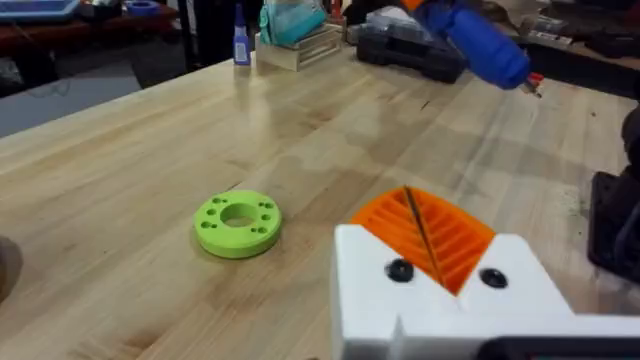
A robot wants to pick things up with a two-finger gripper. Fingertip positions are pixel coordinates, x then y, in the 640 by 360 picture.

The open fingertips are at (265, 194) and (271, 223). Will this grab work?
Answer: No

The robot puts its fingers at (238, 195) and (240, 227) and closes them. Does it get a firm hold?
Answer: Yes

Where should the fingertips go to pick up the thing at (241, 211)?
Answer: [[188, 231], [237, 225]]

